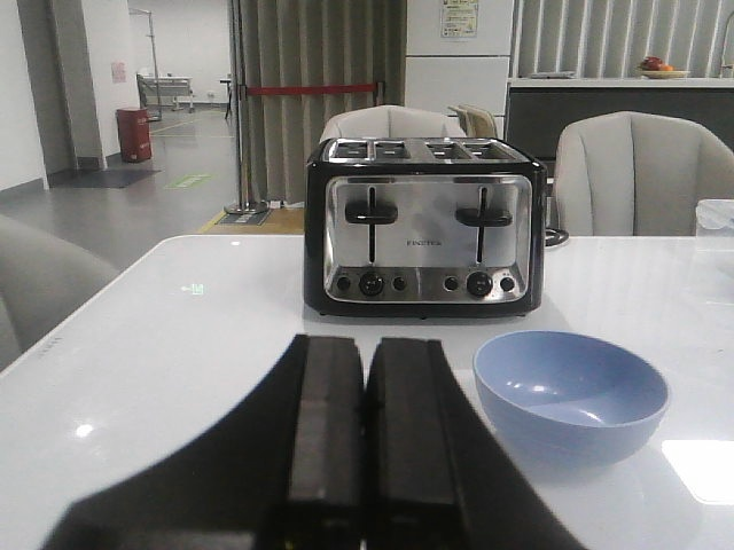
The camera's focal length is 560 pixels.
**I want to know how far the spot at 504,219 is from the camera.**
57.7 cm.

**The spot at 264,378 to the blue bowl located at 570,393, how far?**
42.0 cm.

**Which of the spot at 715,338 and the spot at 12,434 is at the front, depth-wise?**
The spot at 12,434.

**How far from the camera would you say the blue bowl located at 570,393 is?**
46.2 cm.

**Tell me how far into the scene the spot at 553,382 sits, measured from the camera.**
46.9 cm.

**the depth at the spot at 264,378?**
9.7 cm.

